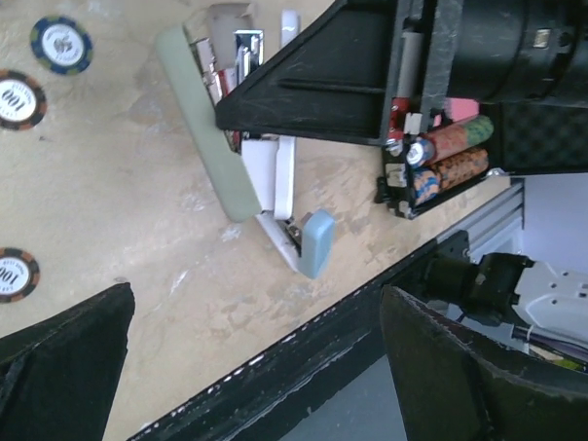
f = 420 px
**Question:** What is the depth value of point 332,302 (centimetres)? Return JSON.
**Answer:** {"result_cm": 50.9}

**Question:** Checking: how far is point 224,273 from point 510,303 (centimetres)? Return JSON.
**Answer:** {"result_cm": 33.1}

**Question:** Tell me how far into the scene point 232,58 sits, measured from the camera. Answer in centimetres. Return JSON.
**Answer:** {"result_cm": 37.4}

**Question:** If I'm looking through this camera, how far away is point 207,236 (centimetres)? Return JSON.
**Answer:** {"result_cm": 38.7}

